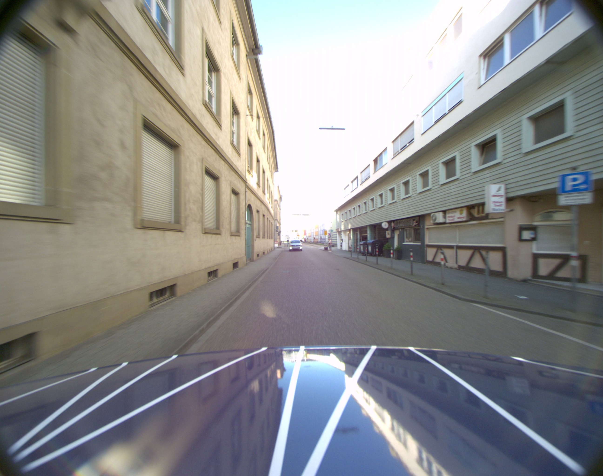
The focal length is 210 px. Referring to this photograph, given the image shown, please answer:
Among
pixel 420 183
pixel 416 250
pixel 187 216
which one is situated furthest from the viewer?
pixel 416 250

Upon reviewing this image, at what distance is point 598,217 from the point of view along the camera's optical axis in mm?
6226

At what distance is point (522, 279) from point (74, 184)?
11625mm

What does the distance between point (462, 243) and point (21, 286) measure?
12.8 meters

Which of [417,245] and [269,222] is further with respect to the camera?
[269,222]

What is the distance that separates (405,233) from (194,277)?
1334 centimetres

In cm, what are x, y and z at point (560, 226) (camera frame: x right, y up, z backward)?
(819, 45, -674)

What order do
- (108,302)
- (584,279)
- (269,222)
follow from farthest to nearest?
(269,222) → (584,279) → (108,302)

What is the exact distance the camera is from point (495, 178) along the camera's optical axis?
7.73 metres

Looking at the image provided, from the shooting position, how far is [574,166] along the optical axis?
218 inches

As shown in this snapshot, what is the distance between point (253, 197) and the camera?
15272 mm

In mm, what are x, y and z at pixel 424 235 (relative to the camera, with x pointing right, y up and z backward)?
(7157, 273, -12410)

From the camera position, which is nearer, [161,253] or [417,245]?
[161,253]

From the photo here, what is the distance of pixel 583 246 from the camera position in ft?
21.1

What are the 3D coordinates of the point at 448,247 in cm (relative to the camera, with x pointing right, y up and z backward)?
(723, -37, -1051)

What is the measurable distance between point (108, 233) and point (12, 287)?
1318 mm

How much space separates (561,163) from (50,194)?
35.7 feet

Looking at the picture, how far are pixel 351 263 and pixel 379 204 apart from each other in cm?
653

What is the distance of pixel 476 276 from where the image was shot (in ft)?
29.3

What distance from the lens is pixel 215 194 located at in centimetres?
819

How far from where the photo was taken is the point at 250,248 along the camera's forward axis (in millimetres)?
15055

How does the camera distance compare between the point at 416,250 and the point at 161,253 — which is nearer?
the point at 161,253

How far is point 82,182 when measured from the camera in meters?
3.07
